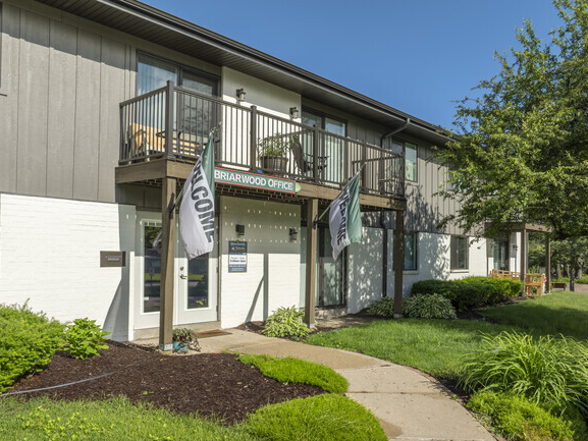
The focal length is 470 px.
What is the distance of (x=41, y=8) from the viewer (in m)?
7.16

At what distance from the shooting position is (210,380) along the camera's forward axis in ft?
16.8

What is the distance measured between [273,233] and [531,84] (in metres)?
6.98

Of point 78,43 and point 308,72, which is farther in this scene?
point 308,72

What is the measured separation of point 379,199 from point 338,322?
120 inches

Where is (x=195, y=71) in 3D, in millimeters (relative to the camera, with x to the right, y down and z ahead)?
(-1922, -2894, 9232)

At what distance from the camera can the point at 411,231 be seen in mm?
14668

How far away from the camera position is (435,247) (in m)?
15.8

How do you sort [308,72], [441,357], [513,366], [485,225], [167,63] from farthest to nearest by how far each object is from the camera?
[485,225]
[308,72]
[167,63]
[441,357]
[513,366]

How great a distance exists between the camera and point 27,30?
701 centimetres

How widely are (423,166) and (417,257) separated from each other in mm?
2925

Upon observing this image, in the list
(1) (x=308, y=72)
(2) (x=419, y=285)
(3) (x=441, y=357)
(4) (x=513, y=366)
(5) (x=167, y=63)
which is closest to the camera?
(4) (x=513, y=366)

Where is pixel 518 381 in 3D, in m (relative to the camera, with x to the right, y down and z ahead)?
(2.26, 1.62, 4.80)

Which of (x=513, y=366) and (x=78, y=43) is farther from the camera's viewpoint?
(x=78, y=43)

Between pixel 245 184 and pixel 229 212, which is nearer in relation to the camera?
pixel 245 184

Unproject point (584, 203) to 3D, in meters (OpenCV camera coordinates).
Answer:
(5.76, -0.34, 9.43)

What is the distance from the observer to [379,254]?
534 inches

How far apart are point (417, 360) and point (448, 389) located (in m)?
1.38

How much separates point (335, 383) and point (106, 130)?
5489mm

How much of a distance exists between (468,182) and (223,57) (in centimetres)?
602

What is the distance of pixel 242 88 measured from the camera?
32.8 feet

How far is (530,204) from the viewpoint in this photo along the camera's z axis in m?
9.60

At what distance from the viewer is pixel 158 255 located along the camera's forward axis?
841 cm
